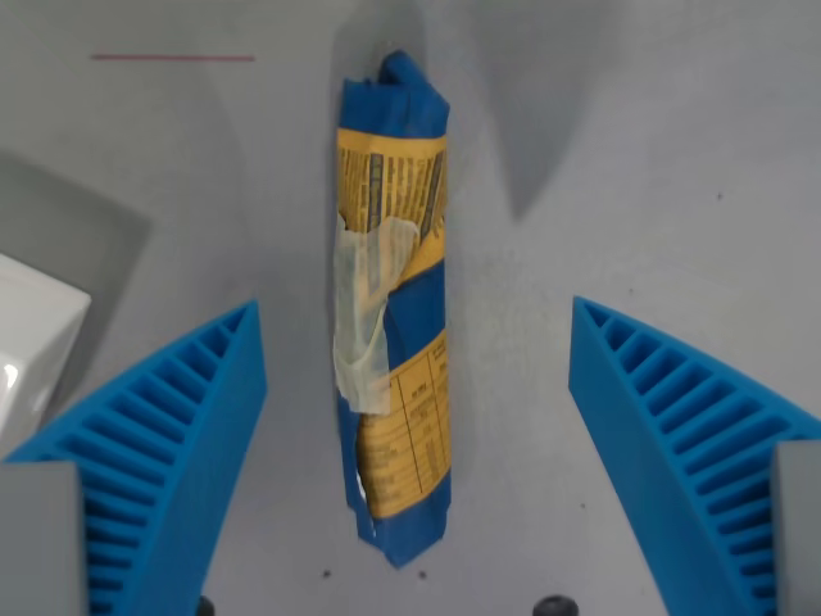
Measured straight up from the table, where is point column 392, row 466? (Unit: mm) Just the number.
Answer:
35
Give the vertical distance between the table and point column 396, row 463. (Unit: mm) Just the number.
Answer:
35
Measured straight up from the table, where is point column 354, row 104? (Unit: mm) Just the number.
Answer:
24
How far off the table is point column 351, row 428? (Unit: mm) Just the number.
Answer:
33
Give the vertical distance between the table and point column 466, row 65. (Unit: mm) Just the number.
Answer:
0
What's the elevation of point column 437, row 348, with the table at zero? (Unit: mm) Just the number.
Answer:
18
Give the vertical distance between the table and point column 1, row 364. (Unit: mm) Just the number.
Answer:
47
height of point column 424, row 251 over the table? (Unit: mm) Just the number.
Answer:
18
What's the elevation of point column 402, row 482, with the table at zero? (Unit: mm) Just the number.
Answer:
34
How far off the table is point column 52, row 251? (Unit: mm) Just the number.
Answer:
0
